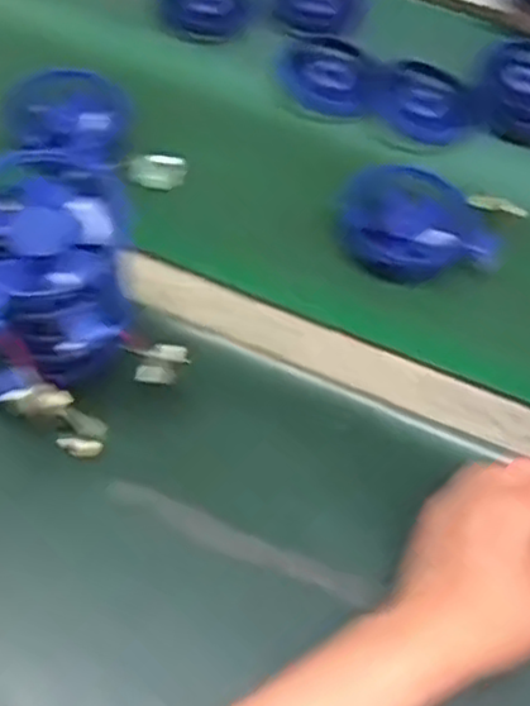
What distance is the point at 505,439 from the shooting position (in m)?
0.53

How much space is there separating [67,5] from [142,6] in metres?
0.07

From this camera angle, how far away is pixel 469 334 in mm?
577

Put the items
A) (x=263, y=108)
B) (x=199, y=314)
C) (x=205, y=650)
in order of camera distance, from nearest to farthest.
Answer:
(x=205, y=650), (x=199, y=314), (x=263, y=108)

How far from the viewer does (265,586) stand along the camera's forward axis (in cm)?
47.8

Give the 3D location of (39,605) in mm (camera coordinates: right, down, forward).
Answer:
(-122, 137, 452)

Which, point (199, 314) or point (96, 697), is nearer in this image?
point (96, 697)

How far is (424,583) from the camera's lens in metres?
0.43

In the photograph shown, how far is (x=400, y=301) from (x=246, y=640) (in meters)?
0.24

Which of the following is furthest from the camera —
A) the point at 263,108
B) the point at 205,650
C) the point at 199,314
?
the point at 263,108

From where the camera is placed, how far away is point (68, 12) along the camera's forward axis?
70.6 centimetres

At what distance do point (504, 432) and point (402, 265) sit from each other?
0.13 metres

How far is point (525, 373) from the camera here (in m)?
0.57

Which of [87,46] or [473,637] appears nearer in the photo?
[473,637]

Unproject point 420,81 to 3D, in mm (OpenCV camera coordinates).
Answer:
(125, -221, 702)

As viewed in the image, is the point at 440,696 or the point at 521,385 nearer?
the point at 440,696

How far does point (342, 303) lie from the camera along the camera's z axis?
575 mm

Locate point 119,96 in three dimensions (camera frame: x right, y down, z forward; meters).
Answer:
(-0.112, -0.198, 0.638)

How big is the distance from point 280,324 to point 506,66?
0.33 metres

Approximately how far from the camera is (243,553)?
1.583ft

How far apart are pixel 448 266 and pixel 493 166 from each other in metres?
0.13

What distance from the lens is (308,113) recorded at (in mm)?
677

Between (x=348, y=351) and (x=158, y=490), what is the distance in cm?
15.2
